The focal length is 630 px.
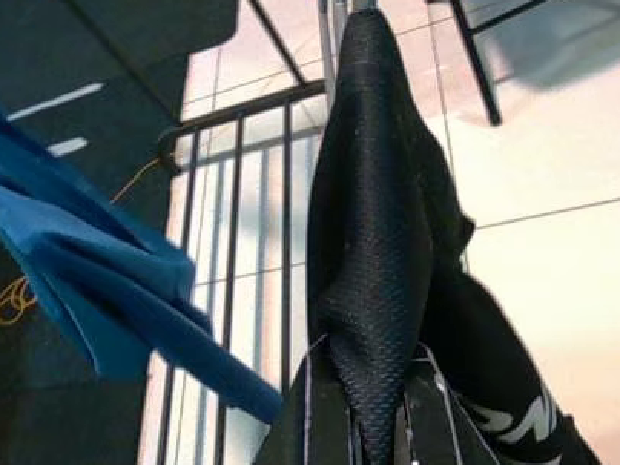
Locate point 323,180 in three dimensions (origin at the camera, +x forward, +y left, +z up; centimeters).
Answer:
(11.8, -0.2, 1.0)

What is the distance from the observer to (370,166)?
0.105 meters

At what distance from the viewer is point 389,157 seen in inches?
4.15

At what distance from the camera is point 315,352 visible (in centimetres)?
8.6

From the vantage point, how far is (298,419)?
7.6cm

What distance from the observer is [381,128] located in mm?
111

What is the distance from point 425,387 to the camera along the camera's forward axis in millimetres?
78

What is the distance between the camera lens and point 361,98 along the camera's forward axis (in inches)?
4.64

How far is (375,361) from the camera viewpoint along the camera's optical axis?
80mm

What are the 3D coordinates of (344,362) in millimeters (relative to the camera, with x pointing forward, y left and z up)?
(83, -5, -18)

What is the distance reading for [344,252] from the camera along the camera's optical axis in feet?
0.322
